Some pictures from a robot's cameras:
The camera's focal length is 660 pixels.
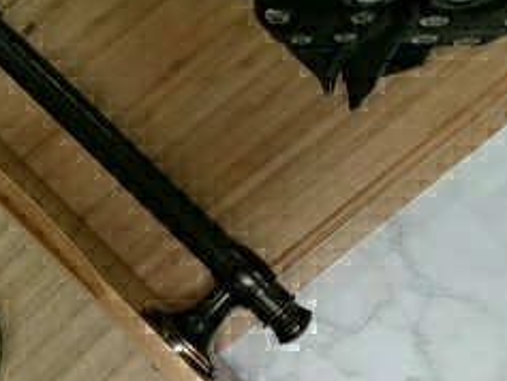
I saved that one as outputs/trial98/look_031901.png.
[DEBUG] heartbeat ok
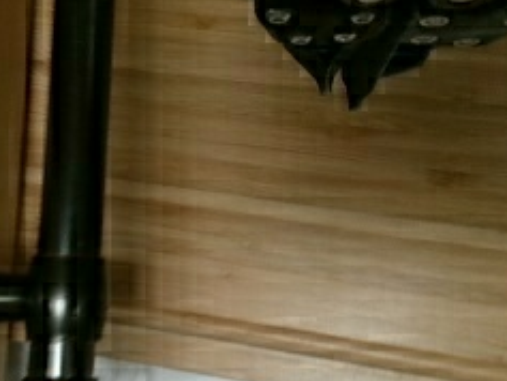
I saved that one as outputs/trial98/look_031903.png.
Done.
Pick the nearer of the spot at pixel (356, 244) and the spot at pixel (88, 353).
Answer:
the spot at pixel (88, 353)
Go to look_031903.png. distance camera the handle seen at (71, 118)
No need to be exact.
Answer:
9 inches
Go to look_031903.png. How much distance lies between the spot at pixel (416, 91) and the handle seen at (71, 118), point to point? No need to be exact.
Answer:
6 inches
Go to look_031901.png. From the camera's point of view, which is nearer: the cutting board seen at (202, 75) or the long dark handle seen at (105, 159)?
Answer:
the long dark handle
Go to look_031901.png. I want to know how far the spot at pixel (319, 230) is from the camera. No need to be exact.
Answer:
17 inches
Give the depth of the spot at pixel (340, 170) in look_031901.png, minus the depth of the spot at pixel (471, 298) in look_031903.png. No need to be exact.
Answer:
7 inches
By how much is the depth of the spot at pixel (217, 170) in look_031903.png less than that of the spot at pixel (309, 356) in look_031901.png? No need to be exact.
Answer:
6 inches
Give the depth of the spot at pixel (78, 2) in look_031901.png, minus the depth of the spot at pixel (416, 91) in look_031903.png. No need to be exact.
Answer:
7 inches
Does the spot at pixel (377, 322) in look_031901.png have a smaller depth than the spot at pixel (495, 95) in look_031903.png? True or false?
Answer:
false
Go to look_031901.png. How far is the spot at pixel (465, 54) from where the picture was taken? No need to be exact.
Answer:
18 inches
